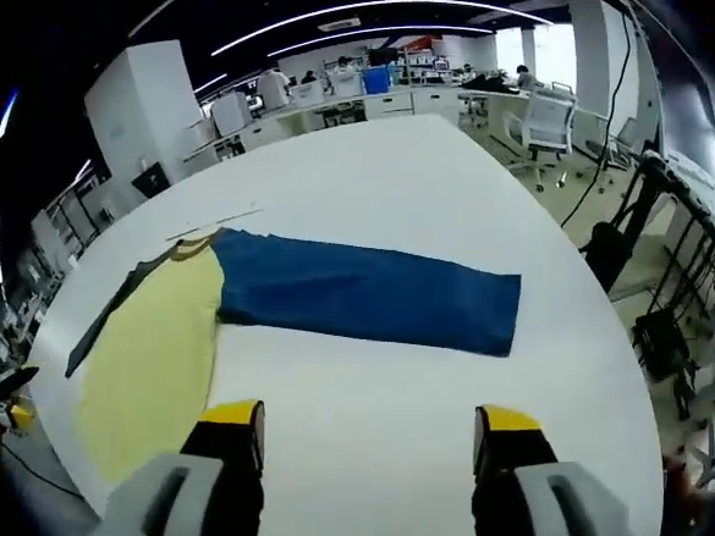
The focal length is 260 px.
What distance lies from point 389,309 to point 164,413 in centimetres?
26.9

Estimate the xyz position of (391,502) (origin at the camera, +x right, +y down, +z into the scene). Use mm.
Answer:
(21, 153, 115)

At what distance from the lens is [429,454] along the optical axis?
136mm

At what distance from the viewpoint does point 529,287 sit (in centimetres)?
21.7

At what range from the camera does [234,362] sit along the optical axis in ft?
0.736

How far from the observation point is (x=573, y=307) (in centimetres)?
18.6

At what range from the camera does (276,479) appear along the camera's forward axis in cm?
13.7

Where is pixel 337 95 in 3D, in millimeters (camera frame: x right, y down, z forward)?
(-185, -1547, 1924)

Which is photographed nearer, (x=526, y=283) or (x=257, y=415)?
(x=257, y=415)

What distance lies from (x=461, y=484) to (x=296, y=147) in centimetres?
91.5

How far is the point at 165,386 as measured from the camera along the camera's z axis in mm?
209

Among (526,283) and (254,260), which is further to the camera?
(254,260)

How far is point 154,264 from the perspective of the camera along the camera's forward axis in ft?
1.363

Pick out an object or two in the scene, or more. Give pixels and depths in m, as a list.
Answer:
- long blue sleeve (366,297): 0.249 m
- bare white counter (391,193): 0.397 m

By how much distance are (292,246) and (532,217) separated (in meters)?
0.334

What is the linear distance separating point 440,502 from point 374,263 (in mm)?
236

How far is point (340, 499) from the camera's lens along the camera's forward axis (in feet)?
0.399

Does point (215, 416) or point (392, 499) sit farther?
point (392, 499)
